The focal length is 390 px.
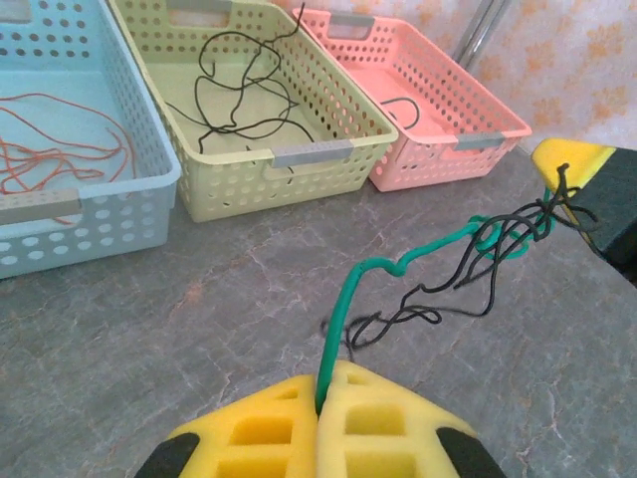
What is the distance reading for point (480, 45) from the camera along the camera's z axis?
73.7cm

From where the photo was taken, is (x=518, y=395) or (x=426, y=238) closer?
(x=518, y=395)

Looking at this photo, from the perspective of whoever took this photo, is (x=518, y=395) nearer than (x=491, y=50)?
Yes

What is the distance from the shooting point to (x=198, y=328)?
11.29 inches

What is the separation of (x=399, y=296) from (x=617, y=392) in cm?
21.8

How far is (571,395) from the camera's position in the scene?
0.338m

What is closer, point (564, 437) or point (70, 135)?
point (564, 437)

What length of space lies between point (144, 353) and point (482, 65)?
0.785m

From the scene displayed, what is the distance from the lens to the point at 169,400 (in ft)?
0.821

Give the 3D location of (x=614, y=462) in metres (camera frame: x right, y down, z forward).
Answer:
(0.238, 0.176, 0.308)

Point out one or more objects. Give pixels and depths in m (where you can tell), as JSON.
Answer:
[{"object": "green cable", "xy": [343, 309]}, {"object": "counter", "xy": [199, 300], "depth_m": 0.301}]

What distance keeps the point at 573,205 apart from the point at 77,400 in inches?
12.24

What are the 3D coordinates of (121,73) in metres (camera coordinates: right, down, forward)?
(-0.179, -0.155, 0.362)

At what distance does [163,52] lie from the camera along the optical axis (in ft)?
1.578

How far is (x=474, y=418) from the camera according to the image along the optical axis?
11.78 inches

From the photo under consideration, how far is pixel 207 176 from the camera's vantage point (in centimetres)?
30.1

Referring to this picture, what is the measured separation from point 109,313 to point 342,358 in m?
0.173

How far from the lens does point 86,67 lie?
434 mm
